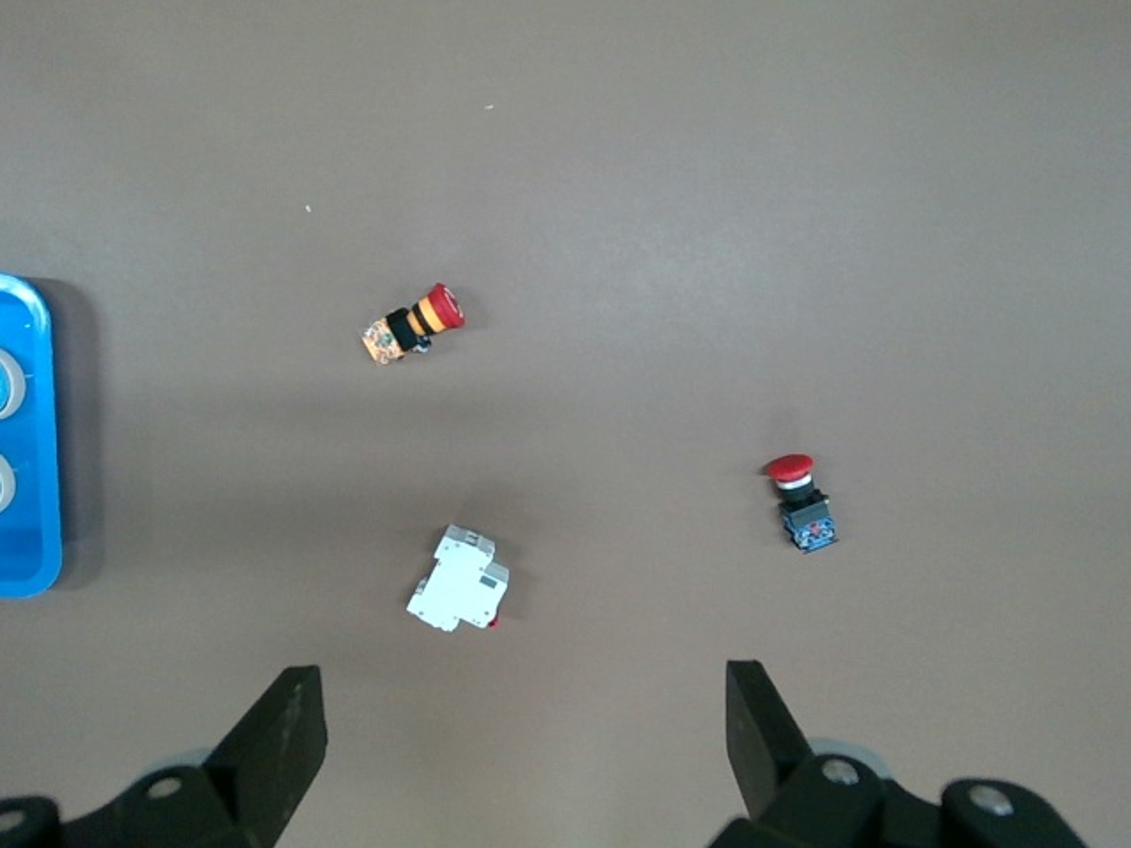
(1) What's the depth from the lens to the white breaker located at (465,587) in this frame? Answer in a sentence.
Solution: Looking through the camera, the white breaker located at (465,587) is about 56.4 cm away.
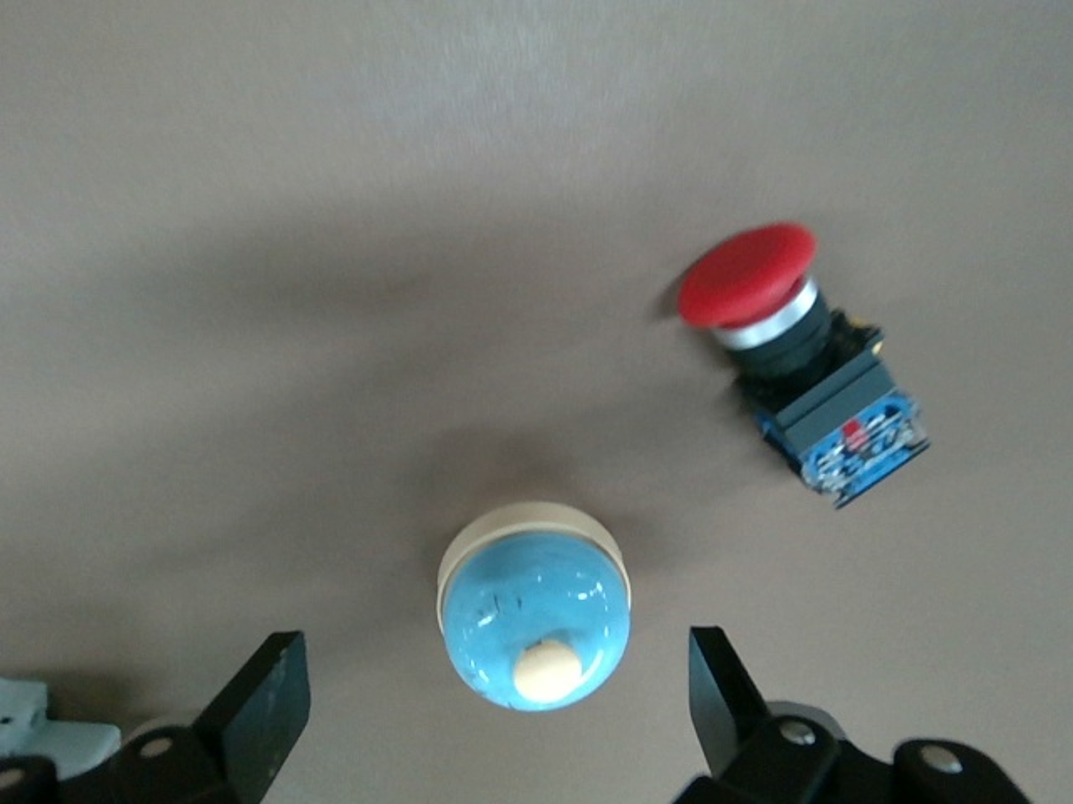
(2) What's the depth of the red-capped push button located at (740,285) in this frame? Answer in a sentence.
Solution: Looking through the camera, the red-capped push button located at (740,285) is about 16.2 cm away.
